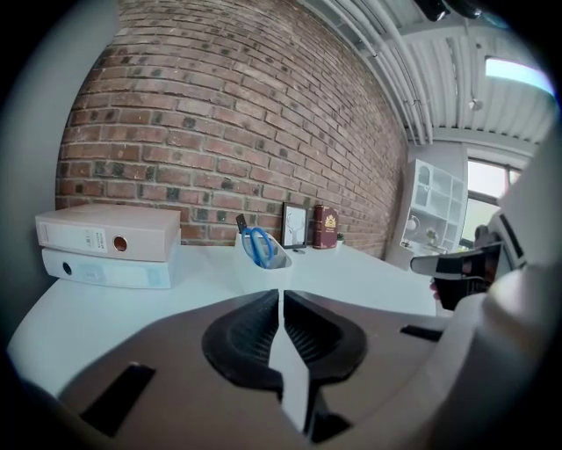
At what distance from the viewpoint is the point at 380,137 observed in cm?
95.7

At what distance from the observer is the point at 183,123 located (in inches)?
11.79

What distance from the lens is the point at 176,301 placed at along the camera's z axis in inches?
7.13

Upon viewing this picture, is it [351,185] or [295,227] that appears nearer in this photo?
[295,227]

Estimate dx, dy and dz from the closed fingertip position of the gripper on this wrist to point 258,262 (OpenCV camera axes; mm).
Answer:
(-47, 12, 120)

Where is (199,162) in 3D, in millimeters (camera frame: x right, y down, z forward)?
(-260, -206, 367)

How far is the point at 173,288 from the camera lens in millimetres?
206

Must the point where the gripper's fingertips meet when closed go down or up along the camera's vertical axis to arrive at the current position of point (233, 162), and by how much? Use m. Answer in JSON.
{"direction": "up", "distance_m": 0.275}

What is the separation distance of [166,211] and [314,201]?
2.086 feet

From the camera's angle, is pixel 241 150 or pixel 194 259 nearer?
pixel 194 259

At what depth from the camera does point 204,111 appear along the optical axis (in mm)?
319

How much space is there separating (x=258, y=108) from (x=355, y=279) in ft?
2.373

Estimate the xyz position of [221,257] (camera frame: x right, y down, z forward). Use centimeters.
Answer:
(-18.2, 10.0, 38.7)

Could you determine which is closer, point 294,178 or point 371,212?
point 294,178

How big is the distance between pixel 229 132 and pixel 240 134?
38 mm

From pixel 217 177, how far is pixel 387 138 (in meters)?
1.734

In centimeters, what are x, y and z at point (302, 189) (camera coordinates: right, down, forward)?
(10.6, -17.3, 61.3)

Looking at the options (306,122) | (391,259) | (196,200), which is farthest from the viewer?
(391,259)

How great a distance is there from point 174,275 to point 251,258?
0.193 meters

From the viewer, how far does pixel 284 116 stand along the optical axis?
1.532 feet

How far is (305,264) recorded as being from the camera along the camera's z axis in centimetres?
46.8

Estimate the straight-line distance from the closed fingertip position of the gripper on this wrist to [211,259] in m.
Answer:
0.331

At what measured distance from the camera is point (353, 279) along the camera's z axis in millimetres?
412

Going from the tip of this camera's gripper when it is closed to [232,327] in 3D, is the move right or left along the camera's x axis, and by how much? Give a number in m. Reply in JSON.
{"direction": "left", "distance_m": 0.030}

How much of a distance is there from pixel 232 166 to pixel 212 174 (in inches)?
2.84

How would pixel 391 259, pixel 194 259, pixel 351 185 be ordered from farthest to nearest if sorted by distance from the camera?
pixel 391 259, pixel 351 185, pixel 194 259

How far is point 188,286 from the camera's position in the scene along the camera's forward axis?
22.7 centimetres
